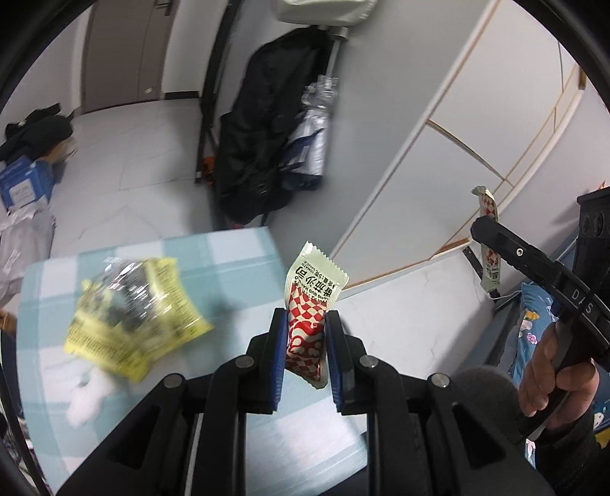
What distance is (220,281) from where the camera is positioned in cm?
28.8

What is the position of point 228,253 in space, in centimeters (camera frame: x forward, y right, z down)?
(31.5, -10.6, -0.9)

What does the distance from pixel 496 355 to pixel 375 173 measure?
834 mm

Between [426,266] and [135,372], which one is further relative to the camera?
[426,266]

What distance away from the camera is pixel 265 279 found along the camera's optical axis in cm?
31.3

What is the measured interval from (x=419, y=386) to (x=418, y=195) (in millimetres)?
444

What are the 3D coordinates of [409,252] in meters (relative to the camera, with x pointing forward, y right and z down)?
(0.750, 0.362, -0.026)

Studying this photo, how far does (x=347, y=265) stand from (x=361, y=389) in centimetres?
51.1

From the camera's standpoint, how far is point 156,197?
0.84 metres

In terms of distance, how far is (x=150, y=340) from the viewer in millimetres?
190

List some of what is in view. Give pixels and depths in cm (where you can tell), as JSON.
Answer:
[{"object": "red-and-white checked sauce packet", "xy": [310, 309], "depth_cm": 11.7}, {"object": "blue box", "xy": [22, 183]}, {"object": "black coat", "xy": [262, 126], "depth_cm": 35.5}, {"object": "white crumpled tissue", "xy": [85, 397]}, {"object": "table", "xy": [228, 252], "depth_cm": 31.7}]

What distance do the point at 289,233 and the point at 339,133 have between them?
0.941 feet

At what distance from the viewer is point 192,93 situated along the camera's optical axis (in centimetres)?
158.1

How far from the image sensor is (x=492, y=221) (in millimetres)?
104

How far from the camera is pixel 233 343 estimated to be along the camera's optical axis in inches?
9.83

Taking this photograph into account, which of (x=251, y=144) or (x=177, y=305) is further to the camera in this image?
(x=251, y=144)

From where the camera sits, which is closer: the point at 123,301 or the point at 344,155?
the point at 123,301

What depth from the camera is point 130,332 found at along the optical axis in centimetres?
18.9
